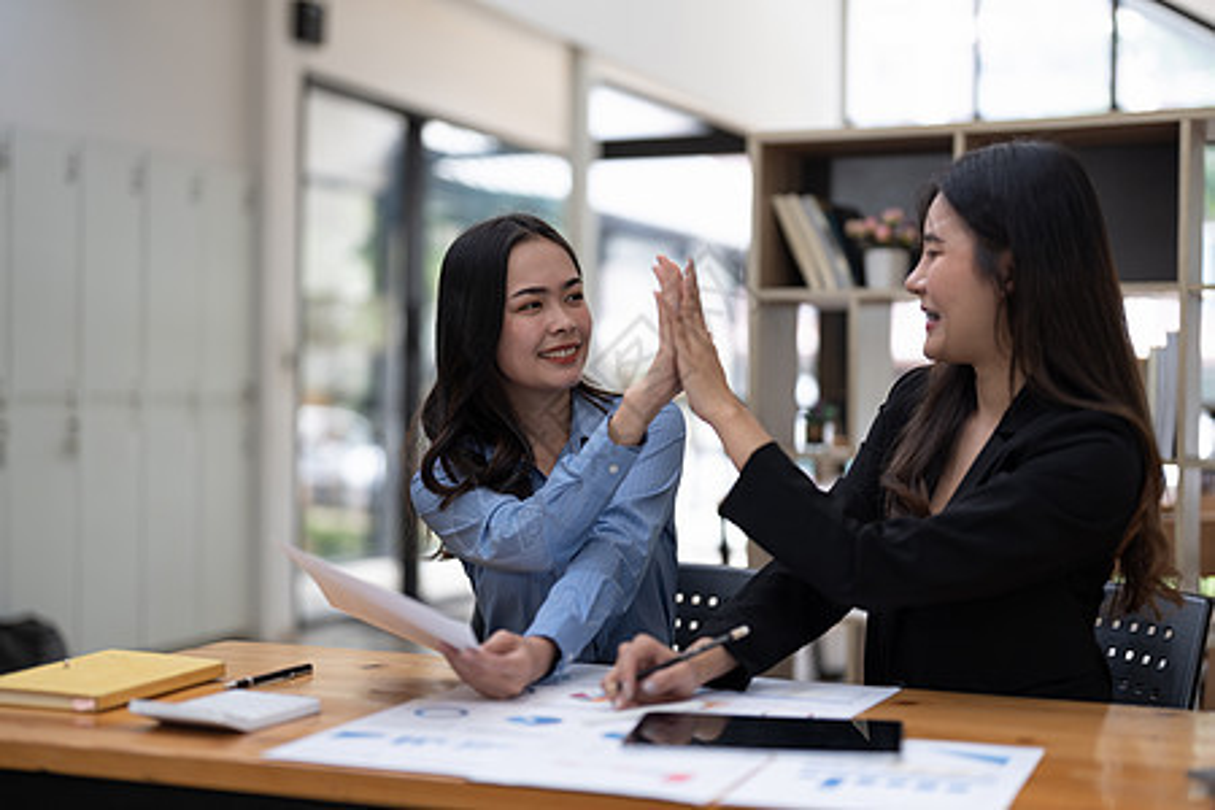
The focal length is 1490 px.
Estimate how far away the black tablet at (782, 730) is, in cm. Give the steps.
Edges: (633, 728), (903, 739)
Actual size across the view: about 28.5 cm
Size in the image = sqrt((903 - 633)^2 + (739 - 728)^2) = 270 px
Depth = focal length * actual size / size in the image = 1490 * 28.5 / 270 = 157.3 cm
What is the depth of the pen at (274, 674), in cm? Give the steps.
Edges: (226, 688), (313, 667)
Actual size across the view: about 11.8 cm
Size in the image = sqrt((313 - 226)^2 + (688 - 667)^2) = 89 px
Depth = focal length * actual size / size in the image = 1490 * 11.8 / 89 = 197.6 cm
